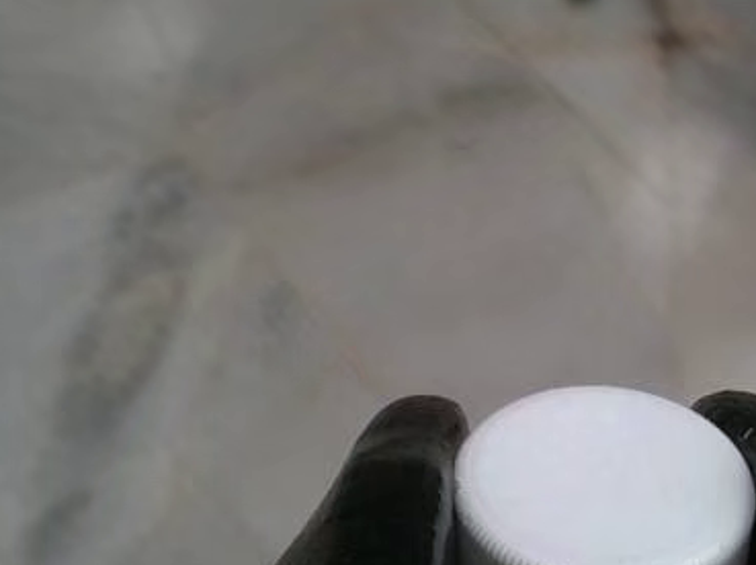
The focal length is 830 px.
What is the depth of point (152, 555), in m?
0.676
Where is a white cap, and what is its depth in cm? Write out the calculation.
Pixel: (603, 500)
Edge pixels: (462, 539), (746, 539)
Size in the image = 746 - 462 = 284 px
Physical size ≈ 2.5 cm
Distance = focal length × physical size / size in the image = 830 × 2.5 / 284 = 7.3 cm
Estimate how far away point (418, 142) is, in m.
0.838
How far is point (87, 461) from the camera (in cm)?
69.1
